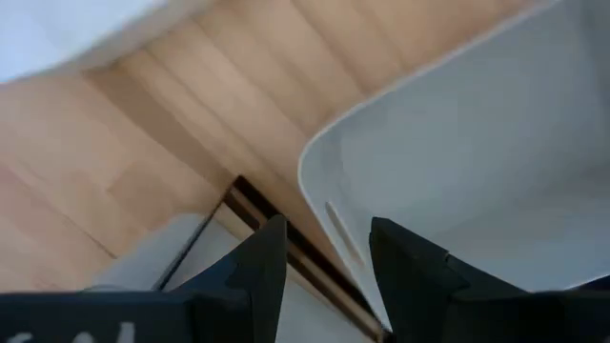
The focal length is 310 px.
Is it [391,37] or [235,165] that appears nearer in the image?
[391,37]

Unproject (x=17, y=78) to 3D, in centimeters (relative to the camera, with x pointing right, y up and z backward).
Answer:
(-14.6, 4.9, -15.8)

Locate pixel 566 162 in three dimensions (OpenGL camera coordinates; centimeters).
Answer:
(19.7, 0.8, -22.9)

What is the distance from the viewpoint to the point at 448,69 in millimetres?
213

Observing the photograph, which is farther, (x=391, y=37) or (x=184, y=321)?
(x=391, y=37)

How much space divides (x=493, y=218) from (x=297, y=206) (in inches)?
6.17

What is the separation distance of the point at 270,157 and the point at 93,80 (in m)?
0.143

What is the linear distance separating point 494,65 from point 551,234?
0.396 feet

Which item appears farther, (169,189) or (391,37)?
(169,189)

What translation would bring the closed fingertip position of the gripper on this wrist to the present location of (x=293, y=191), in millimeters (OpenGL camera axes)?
(-18, 4, -139)

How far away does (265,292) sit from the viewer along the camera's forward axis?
69 mm

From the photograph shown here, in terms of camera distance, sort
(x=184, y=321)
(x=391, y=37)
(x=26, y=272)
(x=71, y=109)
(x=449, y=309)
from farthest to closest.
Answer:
1. (x=26, y=272)
2. (x=71, y=109)
3. (x=391, y=37)
4. (x=449, y=309)
5. (x=184, y=321)

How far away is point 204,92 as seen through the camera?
22.7 centimetres

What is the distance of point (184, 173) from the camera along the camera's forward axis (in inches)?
9.79

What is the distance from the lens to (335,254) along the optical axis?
264mm

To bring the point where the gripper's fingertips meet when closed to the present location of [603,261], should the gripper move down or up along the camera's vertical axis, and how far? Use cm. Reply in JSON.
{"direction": "down", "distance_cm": 3.2}

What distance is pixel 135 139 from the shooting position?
9.53 inches

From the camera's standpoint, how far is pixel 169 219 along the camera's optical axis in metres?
0.263

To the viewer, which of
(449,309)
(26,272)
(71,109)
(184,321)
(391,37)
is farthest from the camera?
(26,272)

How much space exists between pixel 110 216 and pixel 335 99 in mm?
215

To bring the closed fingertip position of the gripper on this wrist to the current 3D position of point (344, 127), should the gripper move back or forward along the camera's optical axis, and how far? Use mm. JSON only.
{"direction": "forward", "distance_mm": 121}

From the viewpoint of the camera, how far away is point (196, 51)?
0.219 meters

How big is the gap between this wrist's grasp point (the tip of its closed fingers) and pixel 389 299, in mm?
31

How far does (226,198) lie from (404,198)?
142 millimetres

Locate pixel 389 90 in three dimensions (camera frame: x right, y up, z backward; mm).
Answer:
(62, 59, -220)

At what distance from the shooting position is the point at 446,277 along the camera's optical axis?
0.209 feet

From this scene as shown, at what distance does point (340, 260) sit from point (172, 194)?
0.499ft
